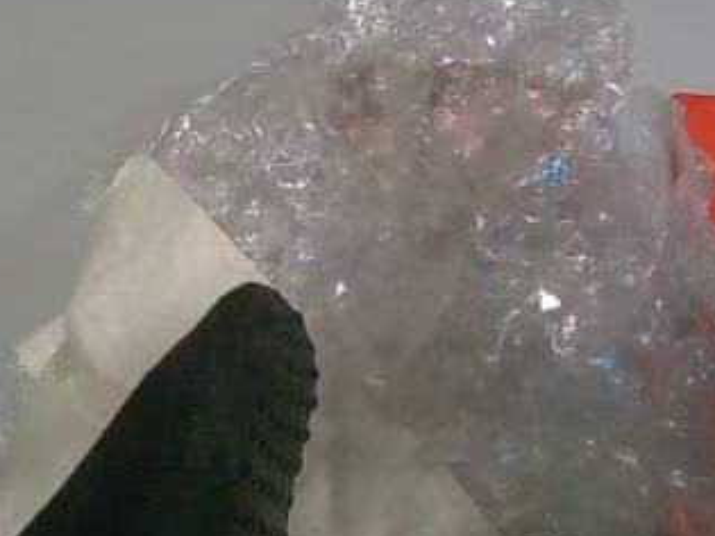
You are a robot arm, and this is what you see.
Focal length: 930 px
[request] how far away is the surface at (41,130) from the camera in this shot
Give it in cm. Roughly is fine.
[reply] Approx. 20 centimetres.
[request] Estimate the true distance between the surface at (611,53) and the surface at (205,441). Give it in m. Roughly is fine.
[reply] Approx. 0.07 metres.
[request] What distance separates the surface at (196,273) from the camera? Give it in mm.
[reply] Approx. 125 millimetres.
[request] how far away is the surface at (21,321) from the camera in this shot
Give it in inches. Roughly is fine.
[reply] Approx. 7 inches.
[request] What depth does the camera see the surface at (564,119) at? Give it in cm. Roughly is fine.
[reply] Approx. 10 centimetres.
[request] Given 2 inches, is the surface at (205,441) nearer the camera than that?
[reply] No.
